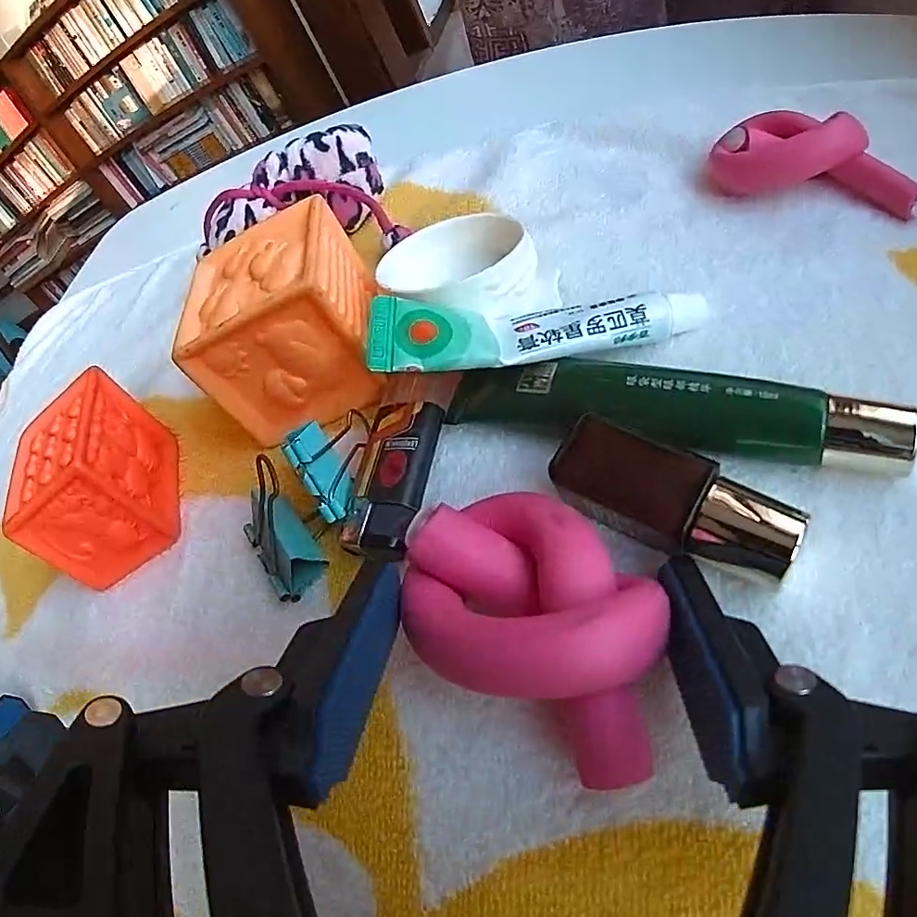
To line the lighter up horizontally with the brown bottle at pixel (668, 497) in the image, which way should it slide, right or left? Right.
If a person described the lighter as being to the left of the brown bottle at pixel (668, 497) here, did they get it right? Yes.
